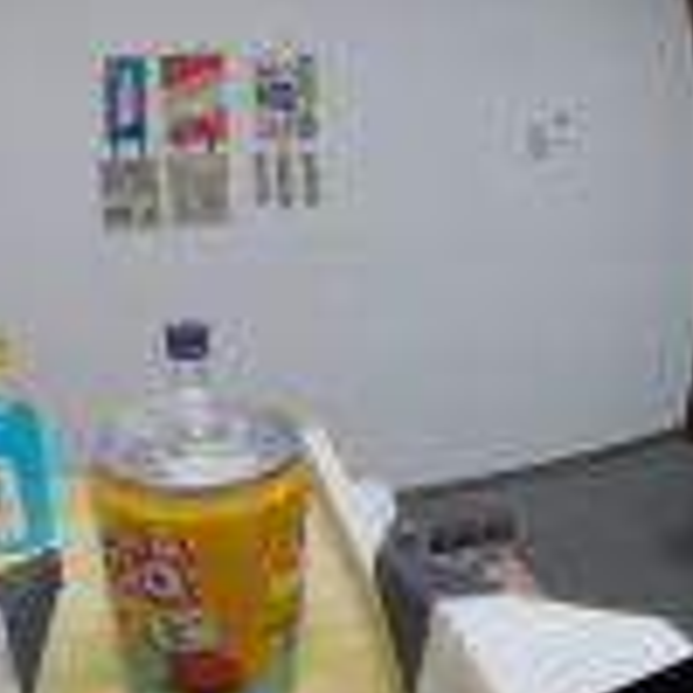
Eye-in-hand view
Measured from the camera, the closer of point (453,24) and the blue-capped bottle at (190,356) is the blue-capped bottle at (190,356).
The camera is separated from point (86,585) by 0.22 meters.
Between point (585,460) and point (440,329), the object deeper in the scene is point (585,460).
